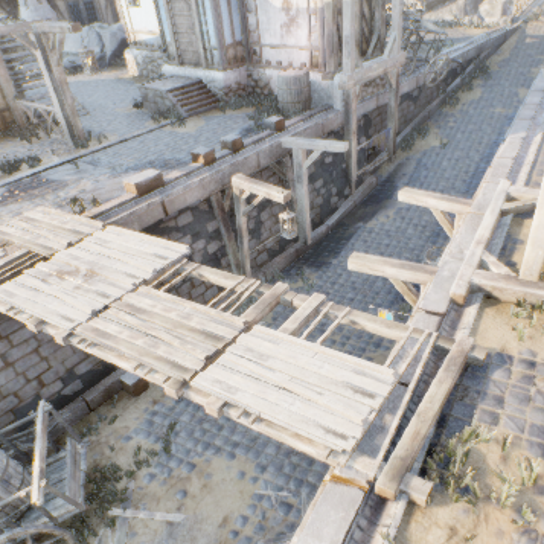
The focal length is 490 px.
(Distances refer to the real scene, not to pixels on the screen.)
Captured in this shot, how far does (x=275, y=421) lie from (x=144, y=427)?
5.62 metres

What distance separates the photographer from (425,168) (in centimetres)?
1750

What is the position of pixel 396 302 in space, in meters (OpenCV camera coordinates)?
(3.23, 0.84, 12.34)

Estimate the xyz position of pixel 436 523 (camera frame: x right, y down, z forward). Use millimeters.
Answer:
(1470, 2247, 4021)

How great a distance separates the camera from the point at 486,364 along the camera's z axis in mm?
5624

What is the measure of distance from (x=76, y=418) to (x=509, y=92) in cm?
2027

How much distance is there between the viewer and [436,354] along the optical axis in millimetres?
5827

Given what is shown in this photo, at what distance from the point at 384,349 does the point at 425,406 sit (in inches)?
237

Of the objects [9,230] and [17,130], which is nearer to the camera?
[9,230]

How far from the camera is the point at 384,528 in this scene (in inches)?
157

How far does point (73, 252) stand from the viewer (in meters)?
8.67

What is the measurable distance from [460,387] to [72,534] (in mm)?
6595

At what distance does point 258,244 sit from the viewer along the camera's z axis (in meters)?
13.6

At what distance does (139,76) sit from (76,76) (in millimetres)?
3385

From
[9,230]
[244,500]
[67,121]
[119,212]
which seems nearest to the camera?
[244,500]

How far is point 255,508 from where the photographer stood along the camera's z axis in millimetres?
7840

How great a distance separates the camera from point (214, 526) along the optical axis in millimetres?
7642

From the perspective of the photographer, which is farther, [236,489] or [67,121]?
[67,121]

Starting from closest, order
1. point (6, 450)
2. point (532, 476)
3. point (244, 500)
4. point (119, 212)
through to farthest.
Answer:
1. point (532, 476)
2. point (244, 500)
3. point (6, 450)
4. point (119, 212)

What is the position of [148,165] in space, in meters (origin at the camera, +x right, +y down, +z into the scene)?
(-3.05, -2.57, 12.87)

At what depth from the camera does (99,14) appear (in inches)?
1146

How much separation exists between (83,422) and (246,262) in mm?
5324

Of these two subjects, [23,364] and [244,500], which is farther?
[23,364]
